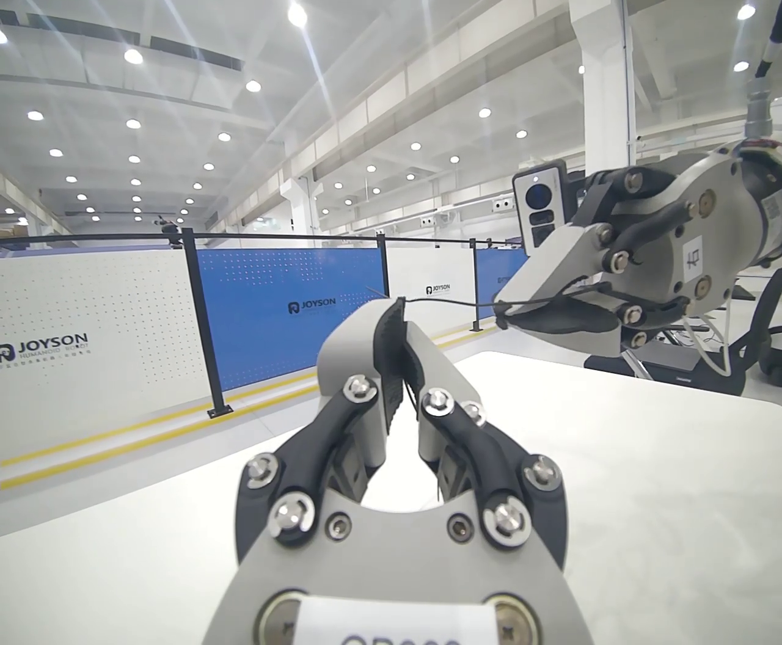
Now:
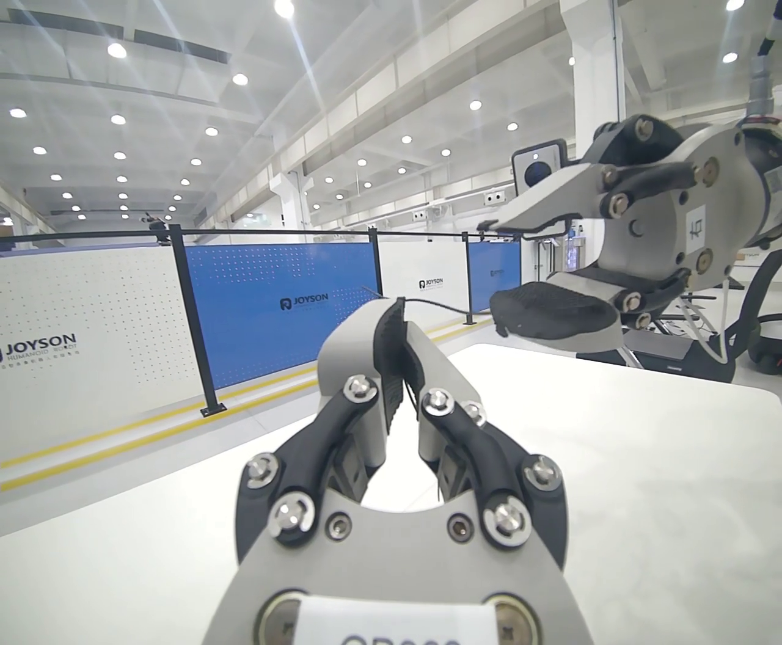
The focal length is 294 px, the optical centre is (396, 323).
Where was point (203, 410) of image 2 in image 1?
[210, 412]
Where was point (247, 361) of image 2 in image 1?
[253, 364]
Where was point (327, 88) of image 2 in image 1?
[338, 96]
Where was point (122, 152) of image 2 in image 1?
[136, 155]
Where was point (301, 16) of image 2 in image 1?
[314, 25]
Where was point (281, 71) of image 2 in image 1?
[294, 79]
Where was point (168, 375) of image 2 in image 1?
[176, 375]
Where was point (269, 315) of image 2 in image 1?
[276, 318]
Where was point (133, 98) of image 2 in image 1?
[148, 103]
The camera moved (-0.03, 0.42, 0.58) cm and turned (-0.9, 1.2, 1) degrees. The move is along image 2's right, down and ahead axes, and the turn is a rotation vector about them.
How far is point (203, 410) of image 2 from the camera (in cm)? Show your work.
In image 1: (210, 412)
Lens distortion: small
With the camera's turn undone = (210, 412) rotated by (0.9, -1.2, -1) degrees = (204, 411)
Disparity in x = 204 − 203 = 1 px, too small to triangulate
Estimated depth ≈ 181.0 cm
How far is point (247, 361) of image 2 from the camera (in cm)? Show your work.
In image 1: (253, 364)
Lens distortion: small
With the camera's turn undone = (253, 364) rotated by (0.9, -1.2, -1) degrees = (246, 362)
Disparity in x = 246 − 247 = -1 px, too small to triangulate
Estimated depth ≈ 206.3 cm
